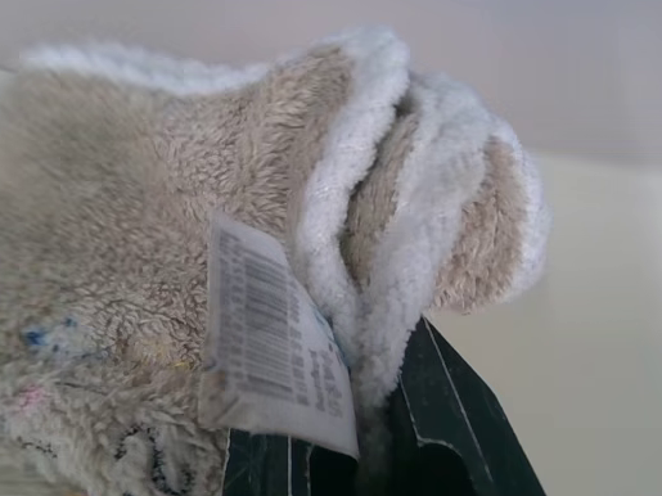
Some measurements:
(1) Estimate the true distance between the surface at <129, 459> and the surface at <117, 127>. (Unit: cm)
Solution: approx. 7.3 cm
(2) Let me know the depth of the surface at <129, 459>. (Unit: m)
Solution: approx. 0.080 m
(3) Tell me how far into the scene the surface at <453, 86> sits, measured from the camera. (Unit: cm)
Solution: approx. 9.8 cm
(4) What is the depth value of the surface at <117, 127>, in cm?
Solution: approx. 11.5 cm
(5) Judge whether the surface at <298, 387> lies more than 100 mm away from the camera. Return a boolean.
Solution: false
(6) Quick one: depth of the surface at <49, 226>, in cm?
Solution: approx. 10.6 cm
